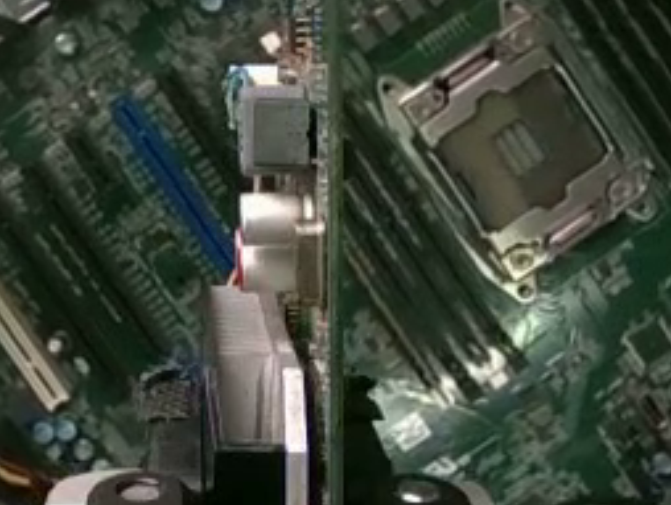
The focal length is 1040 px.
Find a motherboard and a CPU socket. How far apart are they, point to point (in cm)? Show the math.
Motherboard: at (585, 297), depth ≈ 39.8 cm
CPU socket: at (503, 133), depth ≈ 39.3 cm
Gap across the image ≈ 7.1 cm
Depth gap = 39.8 - 39.3 = 0.5 cm
Straight-line distance = √(gap across the image² + depth gap²) = √(7.1² + 0.5²) = 7.1 cm
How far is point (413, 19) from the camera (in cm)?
39.3
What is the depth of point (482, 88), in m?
0.392
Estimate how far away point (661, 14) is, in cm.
39.3
